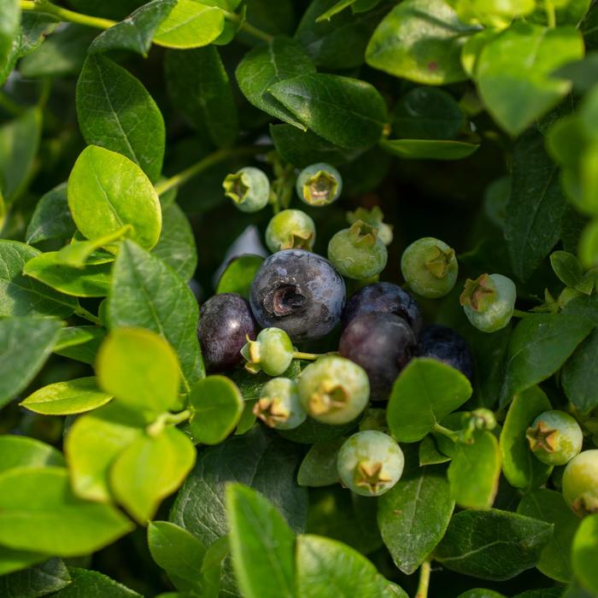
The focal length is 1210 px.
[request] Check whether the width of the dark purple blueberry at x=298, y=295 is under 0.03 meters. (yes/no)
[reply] Yes
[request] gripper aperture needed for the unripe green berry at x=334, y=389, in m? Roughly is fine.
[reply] 0.01 meters
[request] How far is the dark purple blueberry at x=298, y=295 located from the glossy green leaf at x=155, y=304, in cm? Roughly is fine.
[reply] 3 centimeters
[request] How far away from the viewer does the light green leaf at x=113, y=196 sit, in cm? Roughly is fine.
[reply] 20 centimeters
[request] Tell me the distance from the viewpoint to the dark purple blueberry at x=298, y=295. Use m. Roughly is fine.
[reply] 0.20 meters
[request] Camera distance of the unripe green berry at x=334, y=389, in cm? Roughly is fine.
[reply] 18 centimeters
